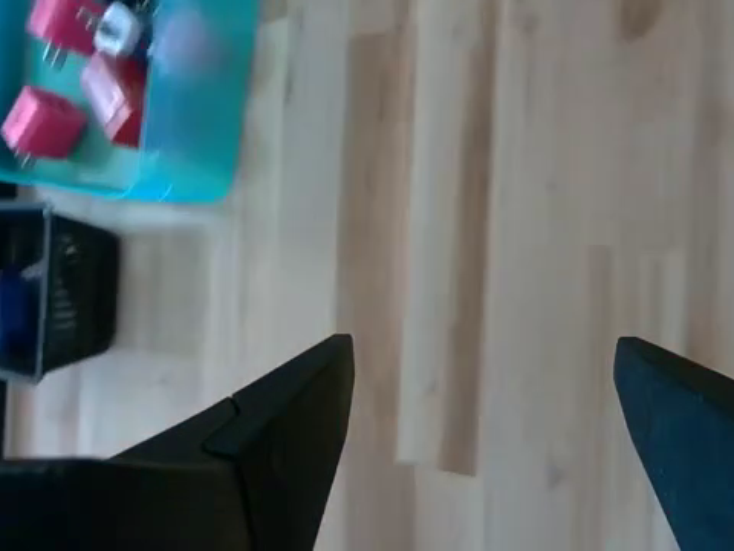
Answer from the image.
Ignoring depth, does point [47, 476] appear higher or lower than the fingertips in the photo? In the photo, point [47, 476] appears lower than the fingertips.
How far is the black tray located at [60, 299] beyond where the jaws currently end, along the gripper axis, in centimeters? 18.9 centimeters in the pointing direction.
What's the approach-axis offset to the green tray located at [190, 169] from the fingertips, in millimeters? Something like 184 millimeters.
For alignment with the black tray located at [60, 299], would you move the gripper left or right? The black tray located at [60, 299]? left.
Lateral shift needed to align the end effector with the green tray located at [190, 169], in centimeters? 15.0 centimeters left or so.
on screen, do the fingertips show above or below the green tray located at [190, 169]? In the image, the fingertips are below the green tray located at [190, 169].
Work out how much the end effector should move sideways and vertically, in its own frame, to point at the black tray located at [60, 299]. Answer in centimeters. It's 24.9 centimeters left and 6.2 centimeters down.
